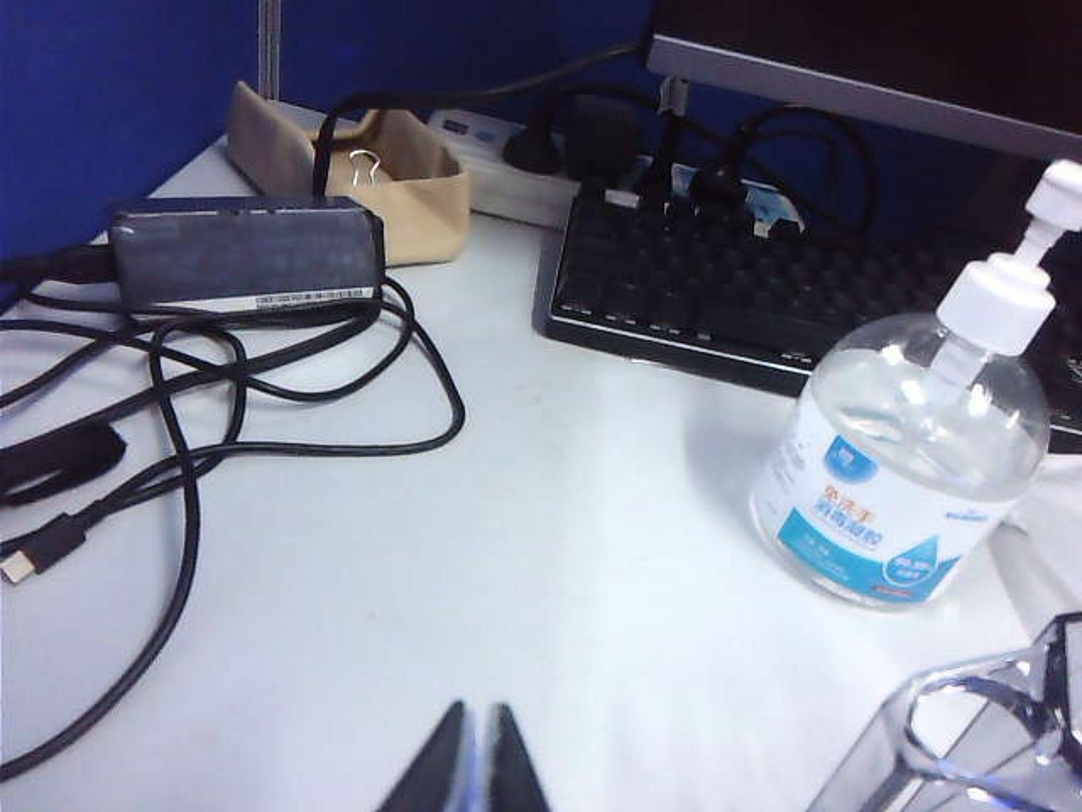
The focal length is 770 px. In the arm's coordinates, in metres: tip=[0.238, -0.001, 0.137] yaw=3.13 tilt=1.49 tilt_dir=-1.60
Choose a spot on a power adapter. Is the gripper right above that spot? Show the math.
Power adapter: at (239, 254)
Going straight down, the gripper lands: below the image
Error right in the image ~ -0.120 m
Error up in the image ~ 0.257 m
Image right, in the arm's axes = (cos(yaw), sin(yaw)) = (cos(3.13), sin(3.13)) = (-1.000, 0.012)
Image up, in the arm's axes = (-sin(yaw), cos(yaw)) = (-0.012, -1.000)
Move = error right * image right + error up * image up = -0.120 * (-1.000, 0.012) + 0.257 * (-0.012, -1.000) = (0.117, -0.258) m
New position = tip + move = (0.238, -0.001) + (0.117, -0.258) = (0.355, -0.259) m
Length of the move = sqrt(0.117**2 + (-0.258)**2) = 0.283 m
Lined up (within 0.02 m)? 0.283 >= 0.02, so no
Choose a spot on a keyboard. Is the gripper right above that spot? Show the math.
Keyboard: at (727, 279)
Going straight down, the gripper lands: below the image
Error right in the image ~ 0.115 m
Error up in the image ~ 0.333 m
Image right, in the arm's axes = (cos(yaw), sin(yaw)) = (cos(3.13), sin(3.13)) = (-1.000, 0.012)
Image up, in the arm's axes = (-sin(yaw), cos(yaw)) = (-0.012, -1.000)
Move = error right * image right + error up * image up = 0.115 * (-1.000, 0.012) + 0.333 * (-0.012, -1.000) = (-0.119, -0.332) m
New position = tip + move = (0.238, -0.001) + (-0.119, -0.332) = (0.119, -0.333) m
Length of the move = sqrt((-0.119)**2 + (-0.332)**2) = 0.353 m
Lined up (within 0.02 m)? 0.353 >= 0.02, so no
